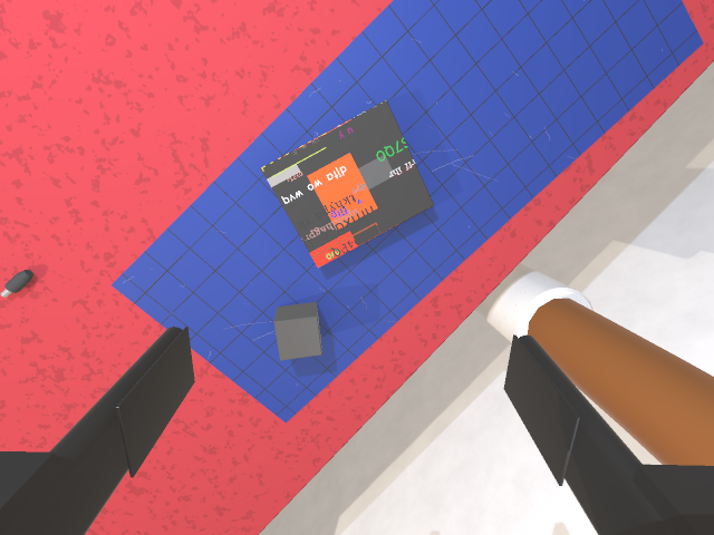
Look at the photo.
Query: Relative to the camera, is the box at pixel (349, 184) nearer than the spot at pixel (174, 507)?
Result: yes
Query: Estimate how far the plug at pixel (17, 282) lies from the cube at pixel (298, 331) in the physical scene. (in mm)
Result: about 253 millimeters
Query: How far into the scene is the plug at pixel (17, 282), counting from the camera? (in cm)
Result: about 35.1 centimeters
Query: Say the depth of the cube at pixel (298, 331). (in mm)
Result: about 367 millimeters
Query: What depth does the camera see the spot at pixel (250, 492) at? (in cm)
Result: about 45.6 centimeters
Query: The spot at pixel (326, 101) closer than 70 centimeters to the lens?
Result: yes
